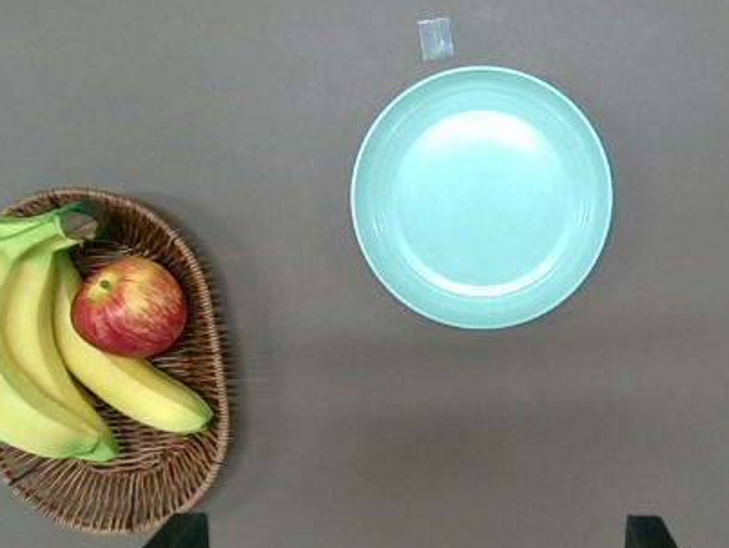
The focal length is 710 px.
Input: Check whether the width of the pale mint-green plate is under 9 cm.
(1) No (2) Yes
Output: 1
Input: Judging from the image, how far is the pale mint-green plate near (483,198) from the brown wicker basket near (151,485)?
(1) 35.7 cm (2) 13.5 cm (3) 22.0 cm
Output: 1
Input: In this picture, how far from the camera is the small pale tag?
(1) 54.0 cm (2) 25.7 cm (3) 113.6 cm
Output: 1
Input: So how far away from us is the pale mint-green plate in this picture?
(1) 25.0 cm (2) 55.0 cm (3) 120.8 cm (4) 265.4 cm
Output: 2
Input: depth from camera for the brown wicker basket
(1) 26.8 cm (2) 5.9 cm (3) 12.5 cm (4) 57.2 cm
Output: 4
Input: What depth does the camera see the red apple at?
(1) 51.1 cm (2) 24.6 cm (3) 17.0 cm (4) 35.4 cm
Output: 1
